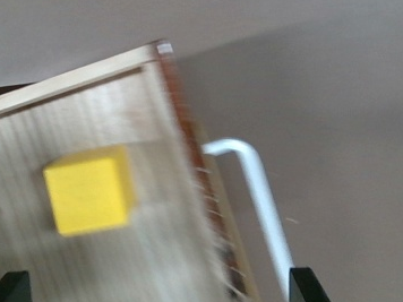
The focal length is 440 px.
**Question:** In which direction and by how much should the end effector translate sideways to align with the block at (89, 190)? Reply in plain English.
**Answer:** The arm's lateral step to align the jaws with the block at (89, 190) is 5.1 cm left.

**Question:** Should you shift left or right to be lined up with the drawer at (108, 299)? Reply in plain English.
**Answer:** In the photo, the drawer at (108, 299) is found to the left of the gripper.

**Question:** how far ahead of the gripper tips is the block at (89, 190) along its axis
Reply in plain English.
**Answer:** The gripper's remaining advance to be level with the block at (89, 190) is 11.2 cm.

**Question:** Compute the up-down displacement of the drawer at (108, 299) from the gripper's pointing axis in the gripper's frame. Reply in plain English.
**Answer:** In the gripper's frame, the drawer at (108, 299) sits relative to its pointing line, up or down, at 10.4 cm down.

